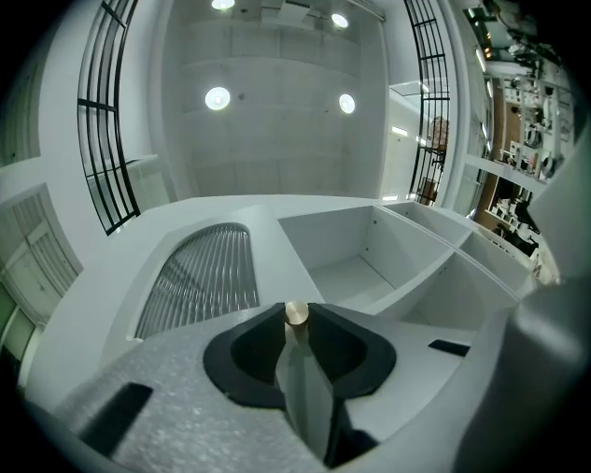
**In this picture, how far from the camera is point <323, 127>? Answer in a sentence.**
Seen from the camera, point <323, 127> lies at a depth of 3.54 meters.

**Checking: how far is point <186, 146> from my camera right now? Answer in a sentence.**
The z-distance from the camera to point <186, 146> is 2.81 meters.

**Based on this photo, what's the distance between point <323, 127> and point <200, 234>? Answer in a sentence.**
The estimated distance from point <200, 234> to point <323, 127> is 4.72 meters.

**please estimate depth for point <200, 234>
Answer in a sentence.**
The camera sees point <200, 234> at a depth of 0.26 meters.

**Work out how far point <338, 169> is from the camera's viewpoint. Answer in a sentence.**
Point <338, 169> has a depth from the camera of 4.35 meters.

**Does point <337, 241> or point <298, 211> sit farther from the camera? Answer in a sentence.**
Of point <337, 241> and point <298, 211>, the one with the larger depth is point <298, 211>.

**Depth to point <418, 198>, please. Answer in a sentence.**
The range from the camera to point <418, 198> is 3.31 meters.

